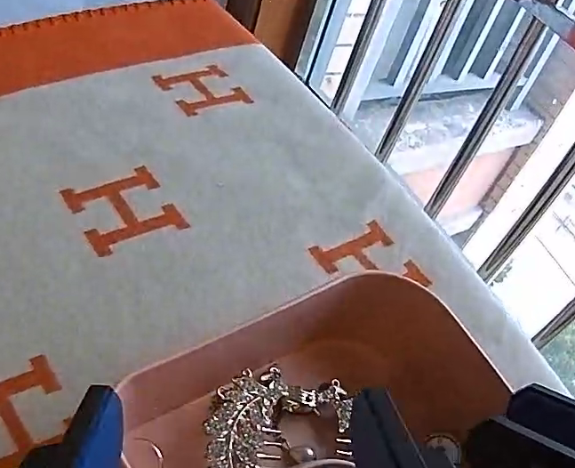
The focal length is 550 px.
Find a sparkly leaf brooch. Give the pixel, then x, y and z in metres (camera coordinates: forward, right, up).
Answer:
(243, 443), at (0.174, -0.014, -0.070)

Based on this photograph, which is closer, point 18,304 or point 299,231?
point 18,304

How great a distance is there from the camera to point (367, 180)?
0.303 m

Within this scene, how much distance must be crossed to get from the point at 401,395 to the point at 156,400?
10.2 centimetres

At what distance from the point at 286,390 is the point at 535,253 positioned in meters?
0.521

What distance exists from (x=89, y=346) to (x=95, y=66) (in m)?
0.191

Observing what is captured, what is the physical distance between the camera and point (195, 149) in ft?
0.929

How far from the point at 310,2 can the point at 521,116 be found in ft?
1.291

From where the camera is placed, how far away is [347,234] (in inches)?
10.73

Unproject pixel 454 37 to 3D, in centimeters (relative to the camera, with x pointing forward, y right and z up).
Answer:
(67.7, 22.7, 26.2)

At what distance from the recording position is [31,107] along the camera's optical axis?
273 mm

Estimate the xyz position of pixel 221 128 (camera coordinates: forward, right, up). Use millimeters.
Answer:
(299, -36, 59)

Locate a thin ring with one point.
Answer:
(151, 465)

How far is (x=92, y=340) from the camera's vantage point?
0.199 metres

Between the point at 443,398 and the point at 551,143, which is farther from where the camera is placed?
the point at 551,143

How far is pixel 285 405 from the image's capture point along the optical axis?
0.194m

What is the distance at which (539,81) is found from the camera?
1.819 feet

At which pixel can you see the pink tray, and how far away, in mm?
[305,310], 189 mm

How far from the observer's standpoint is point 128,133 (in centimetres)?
27.9

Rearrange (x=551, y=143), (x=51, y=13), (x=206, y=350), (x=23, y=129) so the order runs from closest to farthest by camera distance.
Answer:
(x=206, y=350) < (x=23, y=129) < (x=51, y=13) < (x=551, y=143)
